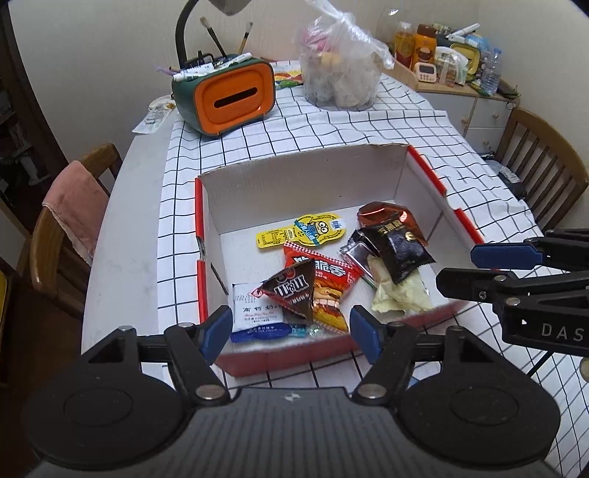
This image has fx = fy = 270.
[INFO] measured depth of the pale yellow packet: 25.8 cm
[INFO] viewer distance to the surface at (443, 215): 28.8 cm
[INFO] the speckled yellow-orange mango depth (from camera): not in this picture
